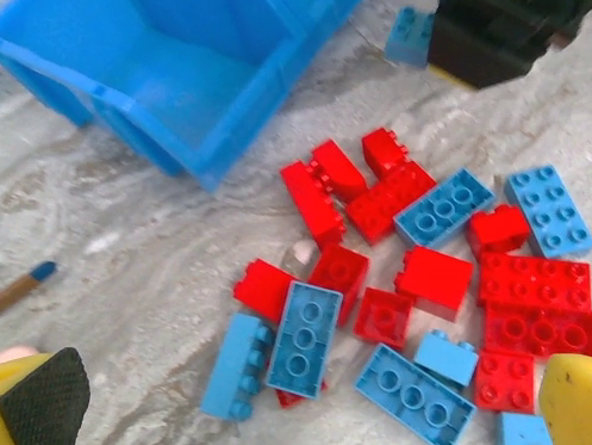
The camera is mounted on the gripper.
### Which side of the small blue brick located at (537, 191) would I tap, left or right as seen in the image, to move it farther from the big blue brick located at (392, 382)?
left

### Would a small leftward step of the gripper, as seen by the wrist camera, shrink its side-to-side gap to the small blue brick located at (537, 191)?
no

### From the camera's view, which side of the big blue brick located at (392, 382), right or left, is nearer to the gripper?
left

